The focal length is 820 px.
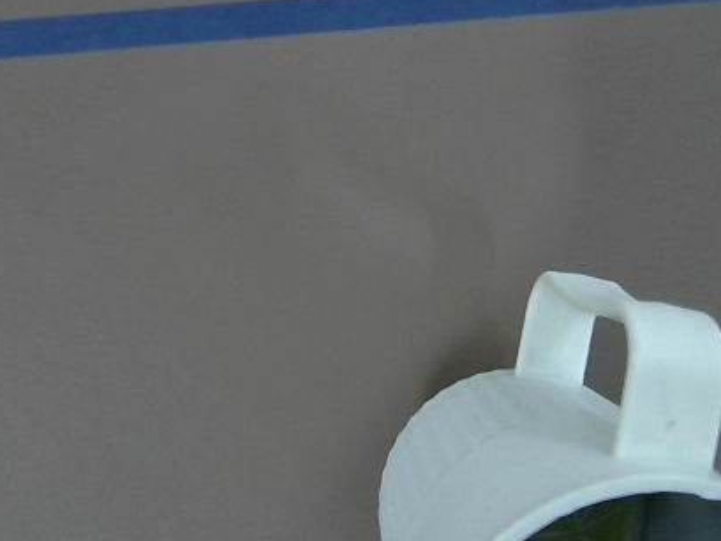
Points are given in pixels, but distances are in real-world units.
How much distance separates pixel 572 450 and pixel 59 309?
0.515ft

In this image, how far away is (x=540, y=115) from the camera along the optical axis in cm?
25.3

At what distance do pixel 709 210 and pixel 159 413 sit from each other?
0.18m

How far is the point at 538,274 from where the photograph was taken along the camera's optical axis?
261mm

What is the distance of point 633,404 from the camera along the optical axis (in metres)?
0.16

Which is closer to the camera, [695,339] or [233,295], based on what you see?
[695,339]

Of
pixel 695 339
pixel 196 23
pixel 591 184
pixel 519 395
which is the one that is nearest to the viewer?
pixel 695 339

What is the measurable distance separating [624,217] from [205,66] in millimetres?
139

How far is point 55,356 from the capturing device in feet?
0.82

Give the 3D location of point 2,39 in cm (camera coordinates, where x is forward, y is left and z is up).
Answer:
(23.2, 10.3, 6.6)

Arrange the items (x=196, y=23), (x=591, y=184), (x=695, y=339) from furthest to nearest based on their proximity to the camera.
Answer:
1. (x=591, y=184)
2. (x=196, y=23)
3. (x=695, y=339)

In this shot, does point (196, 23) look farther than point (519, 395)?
Yes

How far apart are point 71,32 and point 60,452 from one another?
126mm

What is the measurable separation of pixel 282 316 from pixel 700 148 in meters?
0.14

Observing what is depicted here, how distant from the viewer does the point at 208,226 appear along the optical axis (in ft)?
0.81

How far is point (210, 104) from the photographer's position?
0.24 meters

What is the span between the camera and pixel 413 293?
0.842ft

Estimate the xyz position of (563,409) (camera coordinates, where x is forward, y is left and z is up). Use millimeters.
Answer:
(194, -47, -33)

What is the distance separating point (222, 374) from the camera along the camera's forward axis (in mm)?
253

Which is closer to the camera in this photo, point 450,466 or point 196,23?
point 450,466

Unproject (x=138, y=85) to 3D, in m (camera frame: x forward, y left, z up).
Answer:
(0.239, 0.065, 0.054)

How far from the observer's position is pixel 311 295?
253 millimetres

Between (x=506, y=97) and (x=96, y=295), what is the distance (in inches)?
5.47
